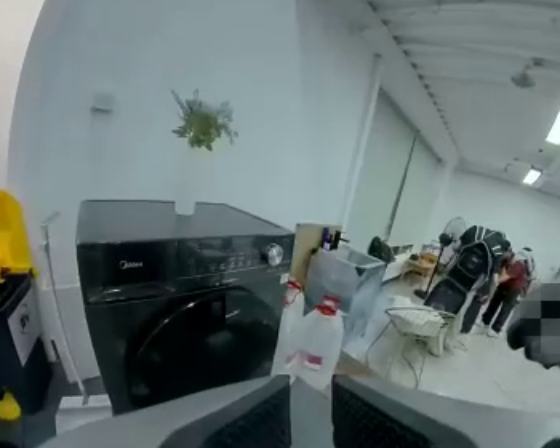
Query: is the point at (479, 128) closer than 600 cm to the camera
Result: Yes.
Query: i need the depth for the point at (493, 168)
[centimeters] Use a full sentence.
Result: Measured from the camera, the point at (493, 168) is 396.9 cm away.
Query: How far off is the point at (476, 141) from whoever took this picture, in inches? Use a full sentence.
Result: From where the picture was taken, the point at (476, 141) is about 134.4 in away.
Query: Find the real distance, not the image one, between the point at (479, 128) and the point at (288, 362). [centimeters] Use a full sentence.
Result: The point at (479, 128) and the point at (288, 362) sit about 419.6 cm from each other.
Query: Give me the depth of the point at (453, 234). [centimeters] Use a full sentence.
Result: In camera coordinates, the point at (453, 234) has a depth of 318.9 cm.
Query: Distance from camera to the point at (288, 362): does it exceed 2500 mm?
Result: No.
